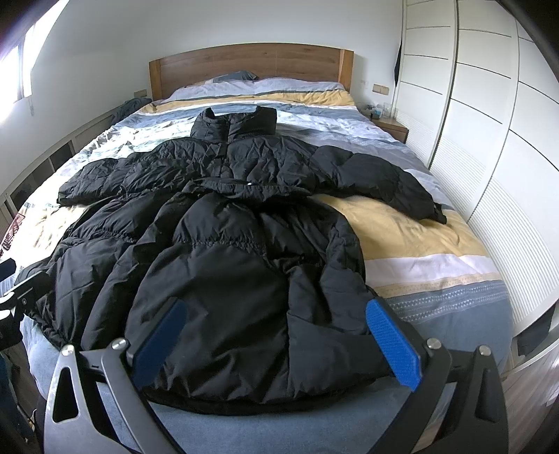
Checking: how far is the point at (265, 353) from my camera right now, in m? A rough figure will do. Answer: 0.17 m
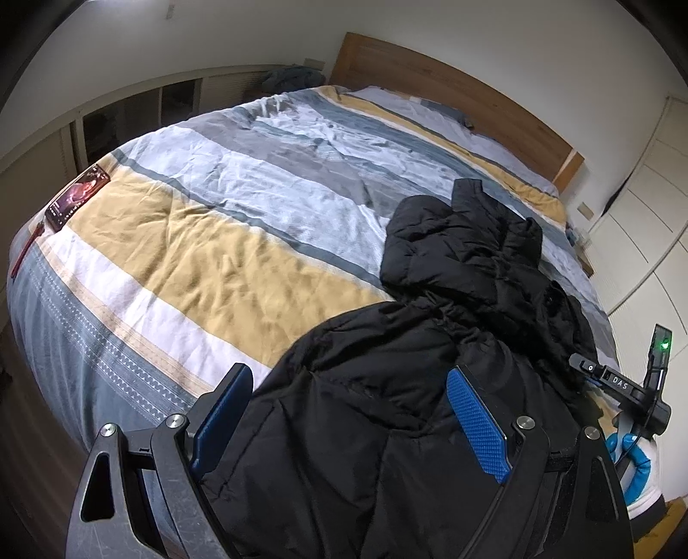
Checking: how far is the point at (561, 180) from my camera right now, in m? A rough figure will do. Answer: 1.31 m
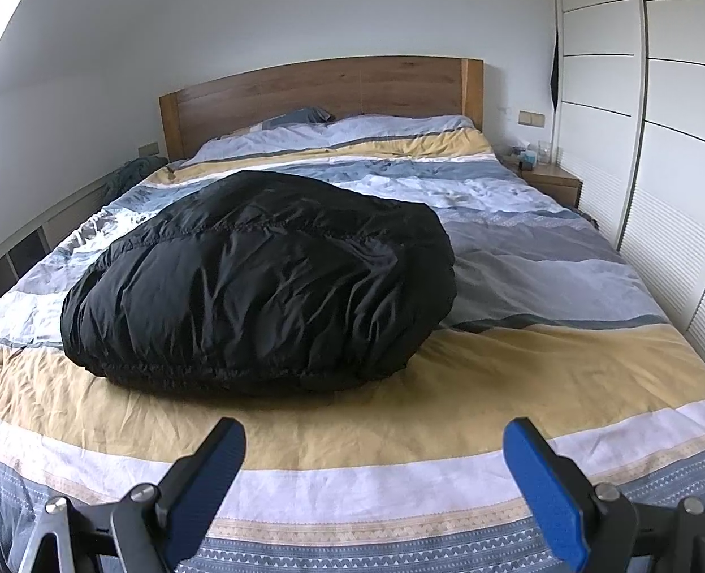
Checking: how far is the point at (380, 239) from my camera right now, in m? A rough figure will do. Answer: 0.38 m
